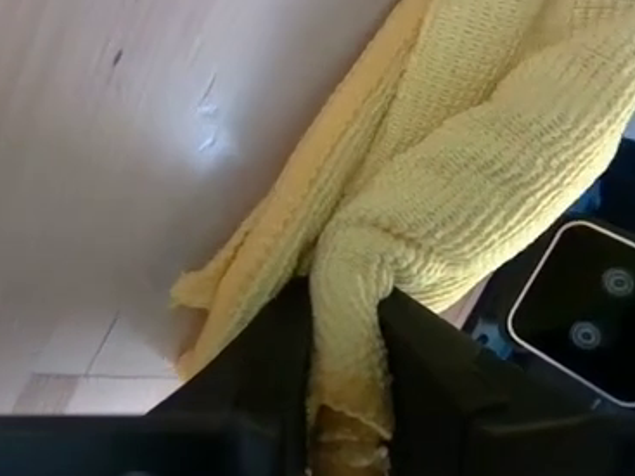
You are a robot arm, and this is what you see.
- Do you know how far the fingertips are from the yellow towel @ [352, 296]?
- 17 mm
